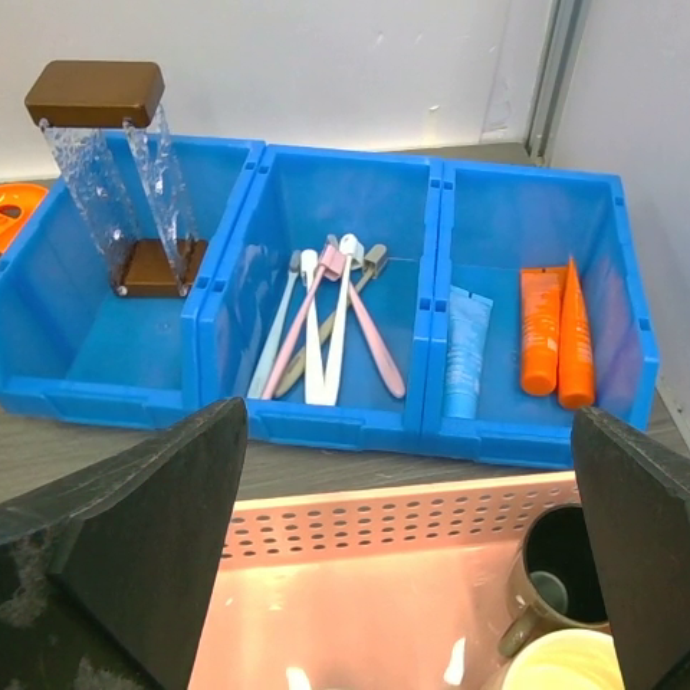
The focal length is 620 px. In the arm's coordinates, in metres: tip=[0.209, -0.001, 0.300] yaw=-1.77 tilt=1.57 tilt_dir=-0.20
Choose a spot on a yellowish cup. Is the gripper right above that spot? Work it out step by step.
Yellowish cup: at (567, 661)
Going straight down, the gripper lands at: (392, 682)
Error right in the picture ≈ 0.088 m
Error up in the picture ≈ -0.006 m (measured in the arm's xy plane; from this camera angle, the point appears above the landing spot)
Picture right, in the arm's axes = (cos(yaw), sin(yaw)) = (cos(-1.77), sin(-1.77)) = (-0.198, -0.980)
Picture up, in the arm's axes = (-sin(yaw), cos(yaw)) = (0.980, -0.198)
Move = error right · picture right + error up · picture up = 0.088 · (-0.198, -0.980) + (-0.006) · (0.980, -0.198) = (-0.023, -0.085) m
Goal = tip + move = (0.209, -0.001) + (-0.023, -0.085) = (0.186, -0.086) m
Distance to move = √((-0.023)² + (-0.085)²) = 0.088 m
Lined up (within 0.02 m)? 0.088 ≥ 0.02, so no
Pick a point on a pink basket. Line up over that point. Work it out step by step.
Pink basket: at (360, 588)
Going straight down, the gripper lands at: (392, 682)
Error right in the picture ≈ -0.022 m
Error up in the picture ≈ 0.056 m
Picture right, in the arm's axes = (cos(yaw), sin(yaw)) = (cos(-1.77), sin(-1.77)) = (-0.198, -0.980)
Picture up, in the arm's axes = (-sin(yaw), cos(yaw)) = (0.980, -0.198)
Move = error right · picture right + error up · picture up = -0.022 · (-0.198, -0.980) + 0.056 · (0.980, -0.198) = (0.059, 0.010) m
Goal = tip + move = (0.209, -0.001) + (0.059, 0.010) = (0.268, 0.009) m
Distance to move = √(0.059² + 0.010²) = 0.060 m
Lined up to begin with (within 0.02 m)? 0.060 ≥ 0.02, so no
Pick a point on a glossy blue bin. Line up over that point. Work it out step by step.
Glossy blue bin: at (528, 216)
Going straight down, the gripper lands at: (392, 682)
Error right in the picture ≈ 0.111 m
Error up in the picture ≈ 0.360 m
Picture right, in the arm's axes = (cos(yaw), sin(yaw)) = (cos(-1.77), sin(-1.77)) = (-0.198, -0.980)
Picture up, in the arm's axes = (-sin(yaw), cos(yaw)) = (0.980, -0.198)
Move = error right · picture right + error up · picture up = 0.111 · (-0.198, -0.980) + 0.360 · (0.980, -0.198) = (0.331, -0.180) m
Goal = tip + move = (0.209, -0.001) + (0.331, -0.180) = (0.540, -0.181) m
Distance to move = √(0.331² + (-0.180)²) = 0.377 m
Lined up to begin with (within 0.02 m)? 0.377 ≥ 0.02, so no
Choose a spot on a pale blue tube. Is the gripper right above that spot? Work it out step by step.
Pale blue tube: at (469, 305)
Going straight down, the gripper lands at: (392, 682)
Error right in the picture ≈ 0.060 m
Error up in the picture ≈ 0.294 m
Picture right, in the arm's axes = (cos(yaw), sin(yaw)) = (cos(-1.77), sin(-1.77)) = (-0.198, -0.980)
Picture up, in the arm's axes = (-sin(yaw), cos(yaw)) = (0.980, -0.198)
Move = error right · picture right + error up · picture up = 0.060 · (-0.198, -0.980) + 0.294 · (0.980, -0.198) = (0.276, -0.117) m
Goal = tip + move = (0.209, -0.001) + (0.276, -0.117) = (0.485, -0.118) m
Distance to move = √(0.276² + (-0.117)²) = 0.300 m
Lined up (within 0.02 m)? 0.300 ≥ 0.02, so no
